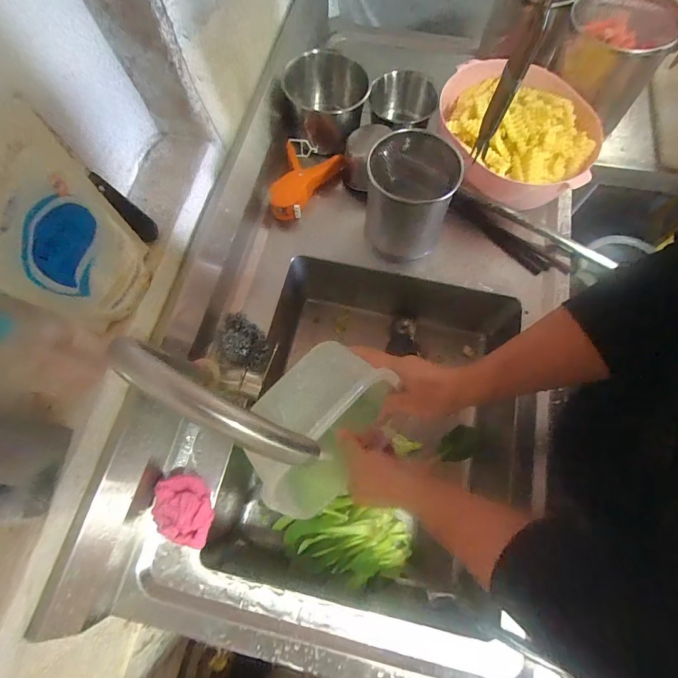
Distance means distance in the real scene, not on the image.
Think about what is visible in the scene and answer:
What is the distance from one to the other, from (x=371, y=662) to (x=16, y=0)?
0.807m

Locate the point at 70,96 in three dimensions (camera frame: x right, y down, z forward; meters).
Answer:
(-0.302, -0.273, 0.418)

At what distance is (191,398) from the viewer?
0.740ft

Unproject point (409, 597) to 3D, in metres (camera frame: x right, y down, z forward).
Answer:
(0.109, 0.400, 0.575)

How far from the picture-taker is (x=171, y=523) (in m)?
0.480

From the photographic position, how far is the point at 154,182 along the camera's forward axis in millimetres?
542

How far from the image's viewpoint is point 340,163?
67.0 cm

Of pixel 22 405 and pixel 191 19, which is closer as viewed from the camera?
pixel 22 405

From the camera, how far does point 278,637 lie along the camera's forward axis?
0.464 meters

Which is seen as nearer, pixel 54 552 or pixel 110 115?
pixel 54 552

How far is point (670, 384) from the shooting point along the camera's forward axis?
32.4cm

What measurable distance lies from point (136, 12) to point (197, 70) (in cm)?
9.5

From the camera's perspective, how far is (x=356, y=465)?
446 mm

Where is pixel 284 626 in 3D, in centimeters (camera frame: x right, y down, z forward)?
(-6.8, 36.3, 46.9)

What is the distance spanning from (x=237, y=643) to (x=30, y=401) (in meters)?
0.377

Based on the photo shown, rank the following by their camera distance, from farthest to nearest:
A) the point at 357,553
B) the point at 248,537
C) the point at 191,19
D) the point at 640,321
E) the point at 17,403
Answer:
the point at 248,537 > the point at 357,553 > the point at 191,19 > the point at 17,403 > the point at 640,321

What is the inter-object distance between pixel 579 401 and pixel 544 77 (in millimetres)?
607

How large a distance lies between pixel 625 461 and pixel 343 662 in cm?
40.1

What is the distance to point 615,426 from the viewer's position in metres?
0.343

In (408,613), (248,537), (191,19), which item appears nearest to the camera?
(191,19)

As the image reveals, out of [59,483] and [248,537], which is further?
[248,537]

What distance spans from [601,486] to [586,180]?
1.600 feet

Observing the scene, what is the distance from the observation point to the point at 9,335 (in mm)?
356
